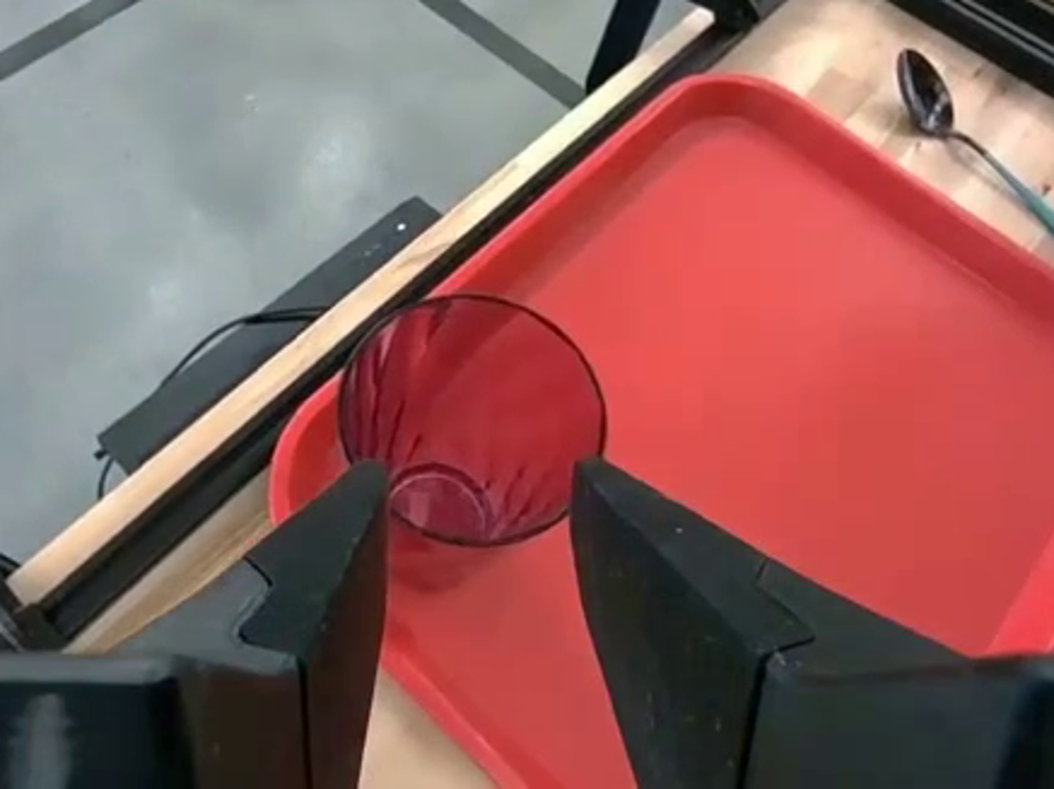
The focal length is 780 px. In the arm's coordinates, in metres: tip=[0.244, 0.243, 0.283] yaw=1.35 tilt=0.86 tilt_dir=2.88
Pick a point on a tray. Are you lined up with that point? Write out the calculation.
Tray: at (886, 399)
Where the gripper would land if lowered straight down: (417, 704)
Gap right in the picture: about 0.280 m
Gap up in the picture: about 0.168 m
Picture right, in the arm's axes = (cos(yaw), sin(yaw)) = (cos(1.35), sin(1.35)) = (0.219, 0.976)
Picture up, in the arm's axes = (-sin(yaw), cos(yaw)) = (-0.976, 0.219)
Move = gap right * picture right + gap up * picture up = 0.280 * (0.219, 0.976) + 0.168 * (-0.976, 0.219) = (-0.103, 0.310) m
Target = tip + move = (0.244, 0.243) + (-0.103, 0.310) = (0.141, 0.553) m
Length of the move = sqrt((-0.103)^2 + 0.310^2) = 0.327 m
Lined up (within 0.02 m)? 0.327 >= 0.02, so no
